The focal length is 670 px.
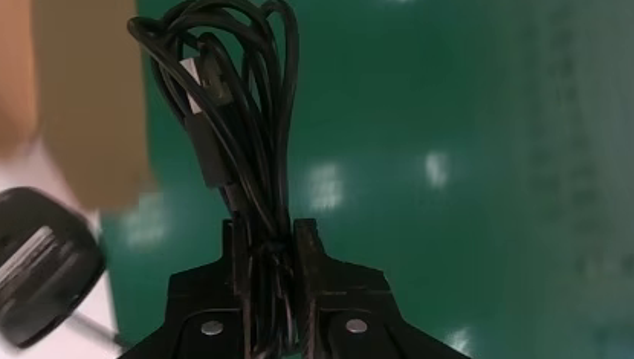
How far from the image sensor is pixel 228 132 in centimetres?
14.6

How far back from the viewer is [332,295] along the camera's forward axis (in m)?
0.12

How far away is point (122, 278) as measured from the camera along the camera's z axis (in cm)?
49.8

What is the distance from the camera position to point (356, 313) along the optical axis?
0.390ft

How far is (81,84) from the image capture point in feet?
1.53

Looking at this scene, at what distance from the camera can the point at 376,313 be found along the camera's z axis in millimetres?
120

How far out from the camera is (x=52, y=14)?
0.43 metres

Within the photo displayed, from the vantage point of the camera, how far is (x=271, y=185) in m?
0.15

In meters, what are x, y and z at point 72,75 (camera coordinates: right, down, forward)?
(-0.172, -0.073, 0.456)

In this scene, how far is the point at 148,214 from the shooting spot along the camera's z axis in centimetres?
52.8
